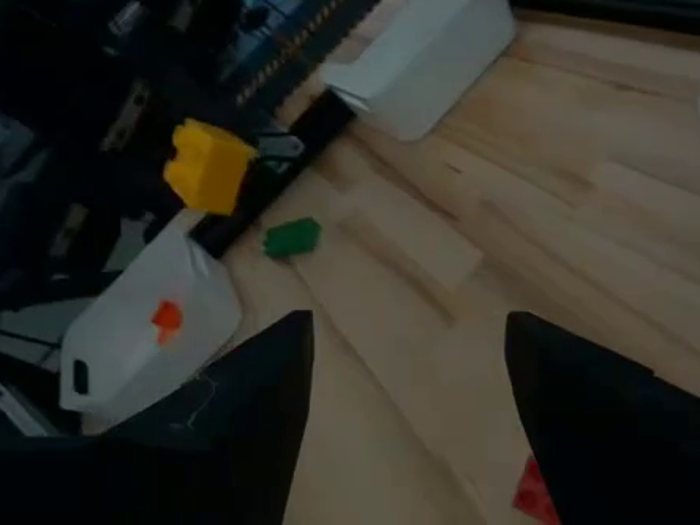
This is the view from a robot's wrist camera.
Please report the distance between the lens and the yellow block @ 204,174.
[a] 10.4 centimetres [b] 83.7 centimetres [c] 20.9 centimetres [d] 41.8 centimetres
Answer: c
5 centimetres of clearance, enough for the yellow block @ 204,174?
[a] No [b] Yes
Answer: b
